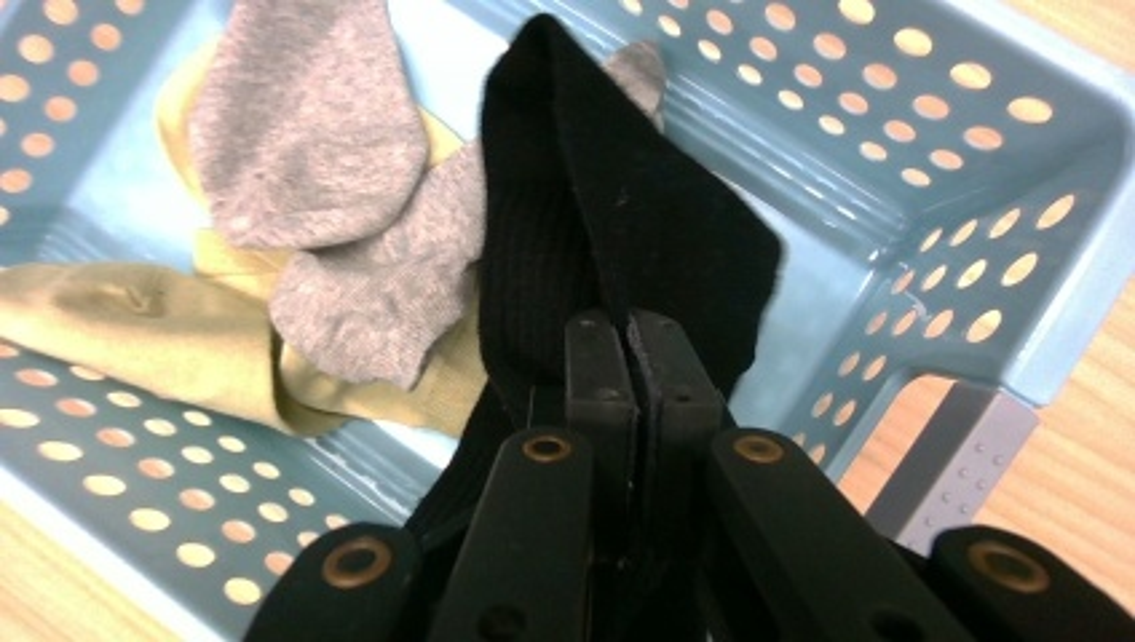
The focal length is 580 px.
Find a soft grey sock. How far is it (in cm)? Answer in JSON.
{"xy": [309, 143], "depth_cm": 19.1}
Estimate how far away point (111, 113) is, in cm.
21.4
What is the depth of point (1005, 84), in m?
0.128
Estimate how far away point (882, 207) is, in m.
0.195
